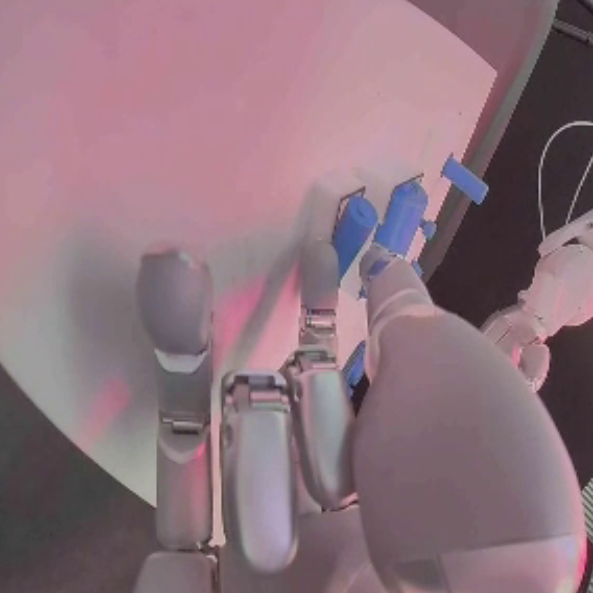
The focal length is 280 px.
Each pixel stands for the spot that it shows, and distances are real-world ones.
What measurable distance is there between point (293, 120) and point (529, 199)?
2.514 feet

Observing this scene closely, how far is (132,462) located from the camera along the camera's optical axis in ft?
0.320

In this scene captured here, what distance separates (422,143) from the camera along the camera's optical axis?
0.166 meters

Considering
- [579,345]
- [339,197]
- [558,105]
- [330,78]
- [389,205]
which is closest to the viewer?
[330,78]

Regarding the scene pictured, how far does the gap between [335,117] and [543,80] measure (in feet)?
2.332

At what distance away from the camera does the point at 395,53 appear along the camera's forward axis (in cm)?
9.9

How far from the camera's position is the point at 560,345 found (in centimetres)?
70.8

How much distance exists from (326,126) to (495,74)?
0.861ft

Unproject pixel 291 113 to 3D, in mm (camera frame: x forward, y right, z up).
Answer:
(82, -3, 45)

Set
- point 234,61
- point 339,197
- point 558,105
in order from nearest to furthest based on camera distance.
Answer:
point 234,61
point 339,197
point 558,105

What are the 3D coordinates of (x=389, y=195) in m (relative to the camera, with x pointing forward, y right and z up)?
(0.126, 0.042, 0.039)

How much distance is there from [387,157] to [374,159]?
0.043ft

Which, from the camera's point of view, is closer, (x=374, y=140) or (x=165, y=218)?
(x=165, y=218)

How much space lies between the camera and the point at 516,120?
1.617 ft

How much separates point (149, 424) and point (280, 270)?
2.85 inches

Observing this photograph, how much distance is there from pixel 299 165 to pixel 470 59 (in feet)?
0.545

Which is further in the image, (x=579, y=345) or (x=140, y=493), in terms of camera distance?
(x=579, y=345)

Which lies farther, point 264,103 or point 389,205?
point 389,205

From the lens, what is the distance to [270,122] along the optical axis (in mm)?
78

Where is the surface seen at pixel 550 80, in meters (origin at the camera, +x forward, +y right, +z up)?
(0.402, 0.535, 0.431)

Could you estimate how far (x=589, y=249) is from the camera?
9.15 inches

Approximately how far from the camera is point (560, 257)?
0.840ft

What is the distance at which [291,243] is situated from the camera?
4.60 inches
